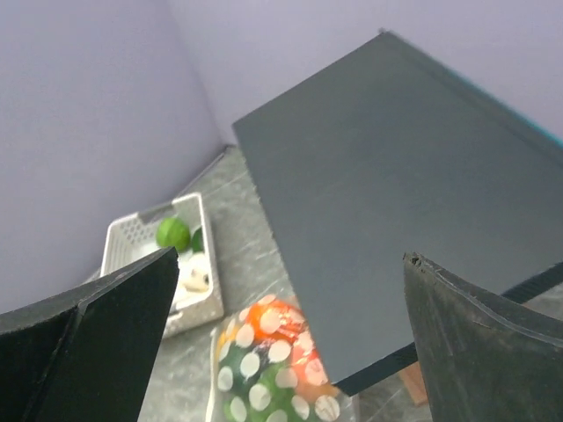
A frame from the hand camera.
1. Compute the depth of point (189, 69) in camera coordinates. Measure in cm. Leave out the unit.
100.7
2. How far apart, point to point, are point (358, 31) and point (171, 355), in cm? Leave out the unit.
66.4
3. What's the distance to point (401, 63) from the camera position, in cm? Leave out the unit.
51.3
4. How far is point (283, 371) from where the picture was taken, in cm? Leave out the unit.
45.7
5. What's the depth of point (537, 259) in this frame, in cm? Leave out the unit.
28.6
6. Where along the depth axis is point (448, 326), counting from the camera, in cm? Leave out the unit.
9.8
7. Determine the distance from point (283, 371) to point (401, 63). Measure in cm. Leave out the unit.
43.0
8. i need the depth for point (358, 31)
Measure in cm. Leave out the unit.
68.5
